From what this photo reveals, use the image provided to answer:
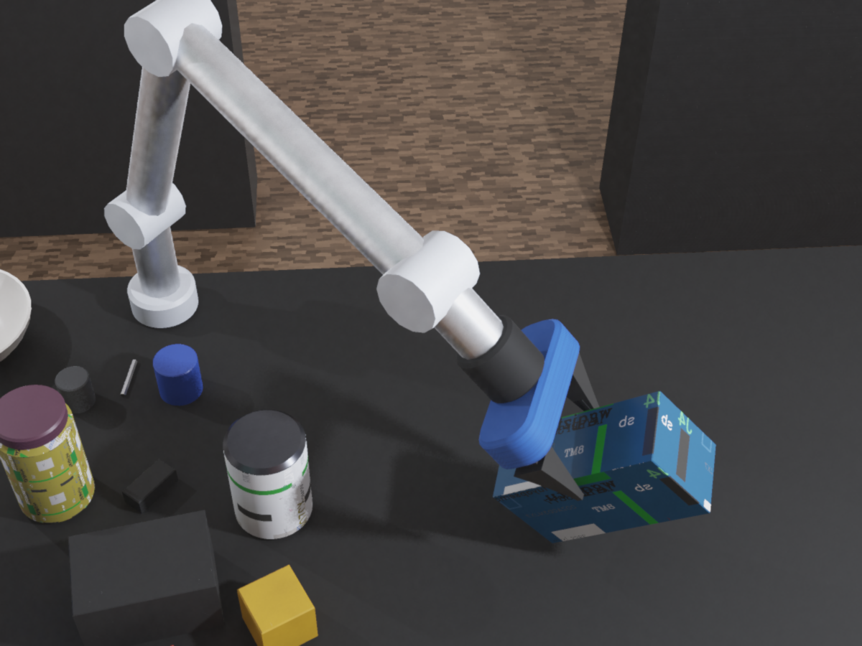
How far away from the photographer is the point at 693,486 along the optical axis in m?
0.994

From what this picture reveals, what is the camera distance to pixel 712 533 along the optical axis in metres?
1.147

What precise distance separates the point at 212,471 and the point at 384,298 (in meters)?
0.351

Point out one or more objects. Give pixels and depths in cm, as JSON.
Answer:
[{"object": "box", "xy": [618, 471], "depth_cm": 98.2}, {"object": "cylinder", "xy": [177, 375], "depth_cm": 121.2}]

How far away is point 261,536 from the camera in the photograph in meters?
1.129

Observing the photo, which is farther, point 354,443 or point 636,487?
point 354,443

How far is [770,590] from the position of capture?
3.626ft

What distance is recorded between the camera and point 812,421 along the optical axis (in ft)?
4.075

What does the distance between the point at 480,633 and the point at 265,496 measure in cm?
22.7

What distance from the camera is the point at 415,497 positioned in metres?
1.171

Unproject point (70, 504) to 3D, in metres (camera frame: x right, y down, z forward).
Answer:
(-0.338, 0.170, 1.129)

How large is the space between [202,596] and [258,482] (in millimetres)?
108

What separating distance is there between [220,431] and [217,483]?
2.56 inches

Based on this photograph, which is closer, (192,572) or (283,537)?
(192,572)

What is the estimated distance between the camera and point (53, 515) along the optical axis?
1.129 m

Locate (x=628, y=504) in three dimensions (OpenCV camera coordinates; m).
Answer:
(0.167, 0.153, 1.020)

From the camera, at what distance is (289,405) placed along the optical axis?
1248 mm

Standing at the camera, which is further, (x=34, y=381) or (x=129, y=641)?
(x=34, y=381)
